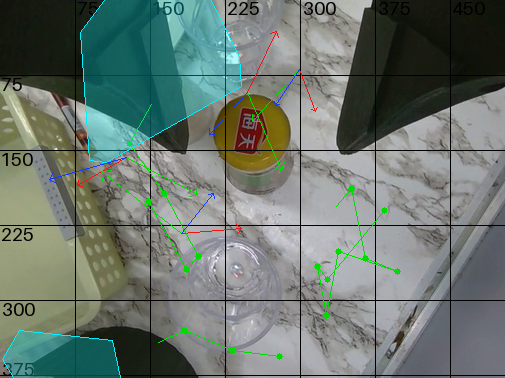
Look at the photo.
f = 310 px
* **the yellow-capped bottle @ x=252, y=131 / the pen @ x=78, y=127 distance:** 27 centimeters
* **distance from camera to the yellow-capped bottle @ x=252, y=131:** 13 centimeters
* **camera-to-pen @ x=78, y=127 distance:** 32 centimeters
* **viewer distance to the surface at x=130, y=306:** 32 centimeters
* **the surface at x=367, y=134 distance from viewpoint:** 11 centimeters
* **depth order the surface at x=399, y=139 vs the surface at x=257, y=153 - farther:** The surface at x=399, y=139
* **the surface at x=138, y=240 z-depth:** 32 centimeters
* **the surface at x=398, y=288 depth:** 31 centimeters
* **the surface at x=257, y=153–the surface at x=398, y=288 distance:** 26 centimeters
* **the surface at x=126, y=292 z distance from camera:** 32 centimeters
